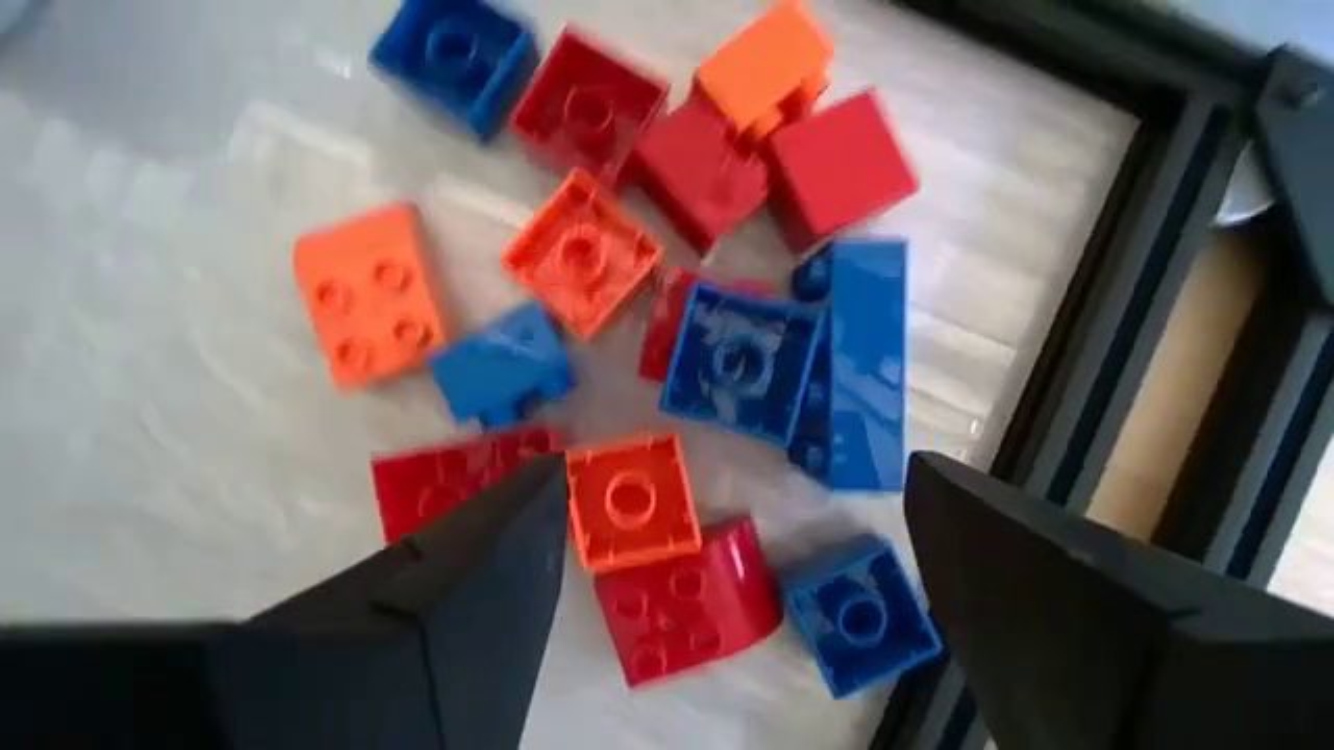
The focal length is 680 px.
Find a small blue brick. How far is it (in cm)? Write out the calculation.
Location: (738, 373)
Opposite edges: (675, 344), (806, 380)
Apparent size = sqrt((806 - 675)**2 + (380 - 344)**2) = 136 px
Real size ~ 3.5 cm
Depth = focal length * real size / apparent size = 680 * 3.5 / 136 = 17.5 cm
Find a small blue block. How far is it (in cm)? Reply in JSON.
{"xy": [855, 607], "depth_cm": 17.9}
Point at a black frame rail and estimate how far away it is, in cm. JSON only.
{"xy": [1216, 96], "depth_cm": 18.7}
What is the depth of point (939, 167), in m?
0.201
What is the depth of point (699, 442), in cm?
19.8
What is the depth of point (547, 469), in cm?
9.8
